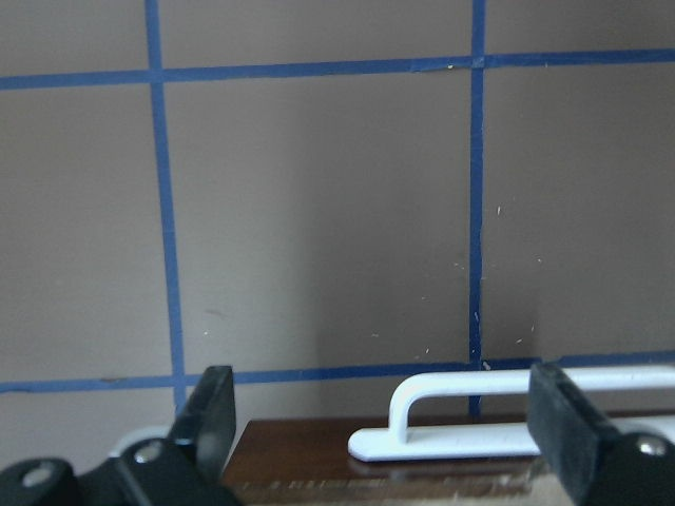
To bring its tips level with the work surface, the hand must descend 23.1 cm.
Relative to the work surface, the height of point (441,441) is 15.2 cm.
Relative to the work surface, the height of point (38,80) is 0.0 cm.
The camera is 38.4 cm above the work surface.
